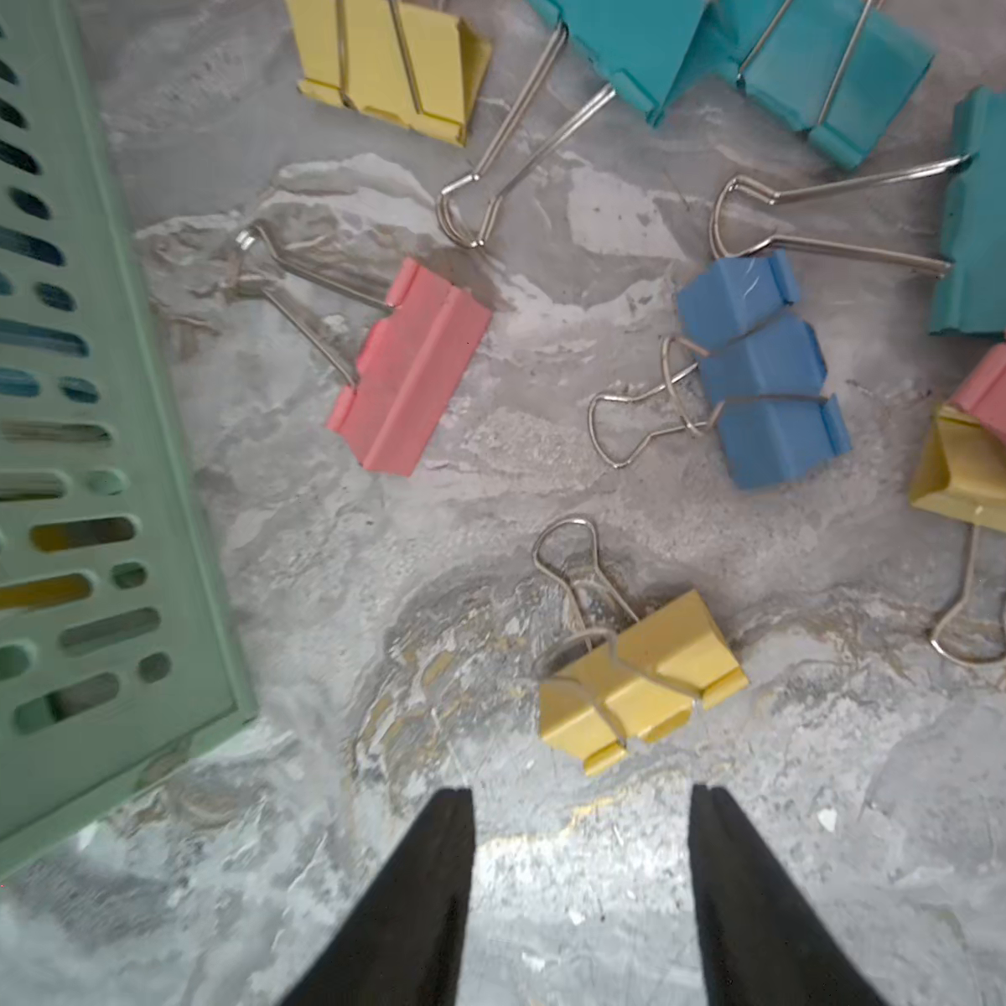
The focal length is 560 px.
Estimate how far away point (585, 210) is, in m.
0.155
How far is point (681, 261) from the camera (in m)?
0.152
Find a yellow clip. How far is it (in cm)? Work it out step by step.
Position in the image: (369, 57)
Opposite edges: (294, 34), (481, 87)
Size in pixels = sqrt((481 - 294)^2 + (87 - 34)^2) = 194 px
True size ≈ 5.1 cm
Depth = focal length * true size / size in pixels = 560 * 5.1 / 194 = 14.7 cm
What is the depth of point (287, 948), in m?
0.180
